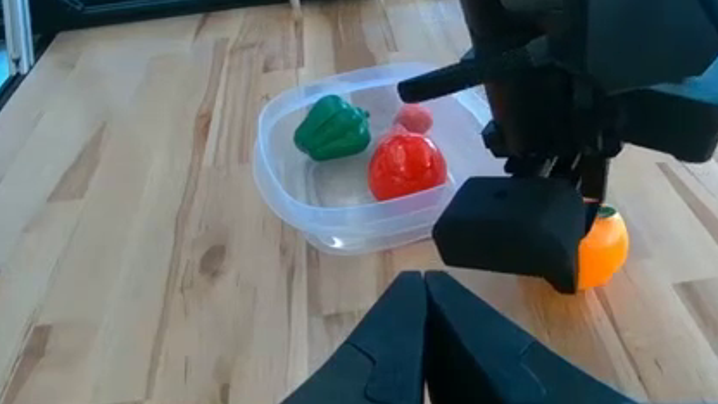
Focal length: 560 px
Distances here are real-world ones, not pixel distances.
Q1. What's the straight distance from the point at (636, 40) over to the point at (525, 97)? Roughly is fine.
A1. About 6 centimetres, straight-line.

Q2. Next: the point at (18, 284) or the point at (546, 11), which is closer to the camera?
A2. Pretty sure it's the point at (546, 11).

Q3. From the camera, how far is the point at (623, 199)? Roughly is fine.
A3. About 39 centimetres from the camera.

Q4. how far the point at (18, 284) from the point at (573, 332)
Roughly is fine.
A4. They're about 37 centimetres apart.

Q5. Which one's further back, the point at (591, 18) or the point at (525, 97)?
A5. I'd go with the point at (525, 97).

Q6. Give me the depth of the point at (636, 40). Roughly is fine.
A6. About 20 centimetres.

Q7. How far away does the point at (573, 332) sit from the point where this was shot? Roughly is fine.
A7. 32 centimetres from the camera.

